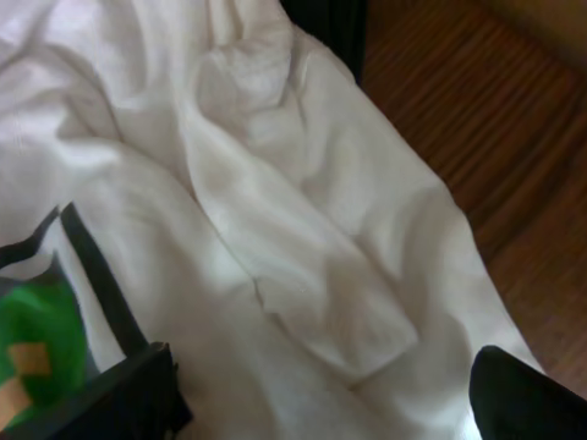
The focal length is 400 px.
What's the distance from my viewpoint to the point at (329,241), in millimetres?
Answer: 111 millimetres.
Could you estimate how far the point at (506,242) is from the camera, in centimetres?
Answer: 11.5 centimetres.
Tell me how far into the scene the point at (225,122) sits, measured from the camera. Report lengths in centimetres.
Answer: 12.0 centimetres.
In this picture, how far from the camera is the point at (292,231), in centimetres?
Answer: 11.2 centimetres.
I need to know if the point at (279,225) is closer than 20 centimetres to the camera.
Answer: Yes.
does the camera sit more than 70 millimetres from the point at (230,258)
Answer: Yes.
